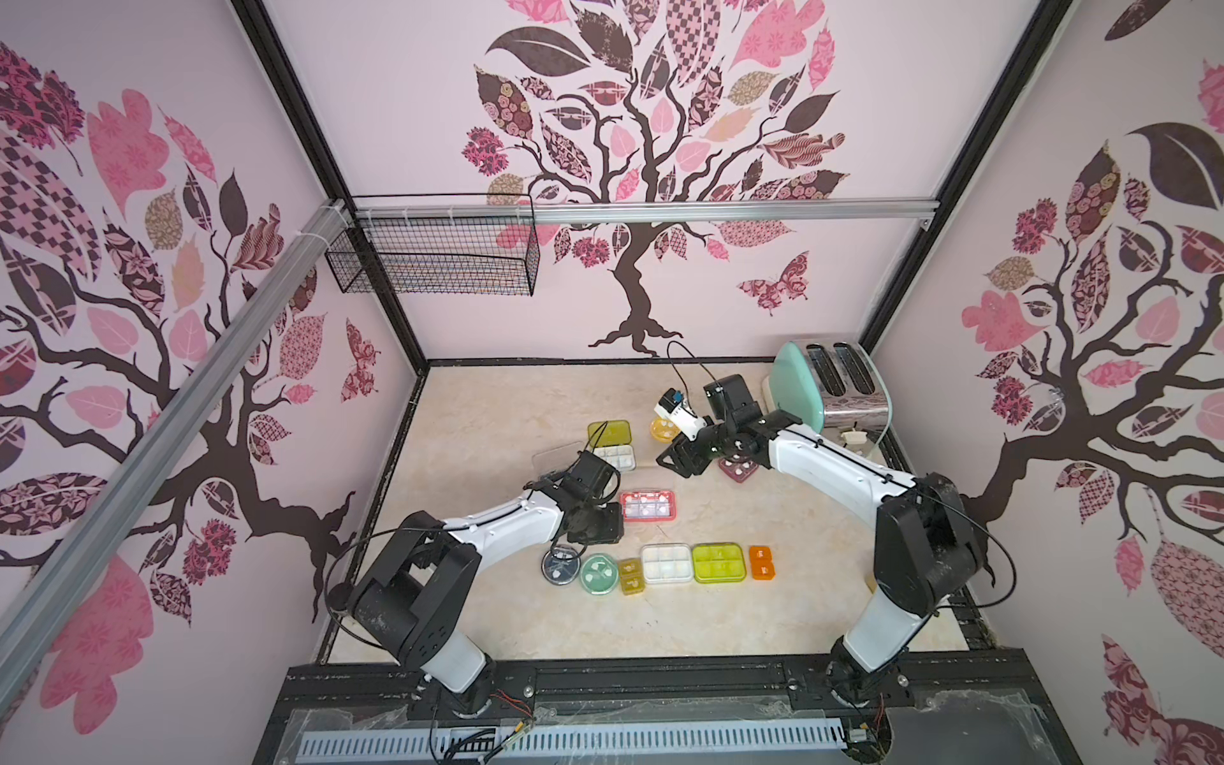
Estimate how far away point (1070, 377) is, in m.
0.693
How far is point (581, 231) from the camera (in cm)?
100.3
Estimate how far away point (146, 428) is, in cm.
54.7
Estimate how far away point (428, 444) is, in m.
1.080
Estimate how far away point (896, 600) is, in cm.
50.9
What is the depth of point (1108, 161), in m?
0.642
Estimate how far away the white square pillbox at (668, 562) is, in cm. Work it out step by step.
Endpoints: (642, 562), (693, 562)
Physical span ≈ 9.6 cm
Apparent span = 693 - 642 = 51 px
Focal length ≈ 460 px
Distance = focal length * physical span / apparent span = 460 * 9.6 / 51 = 86.6 cm
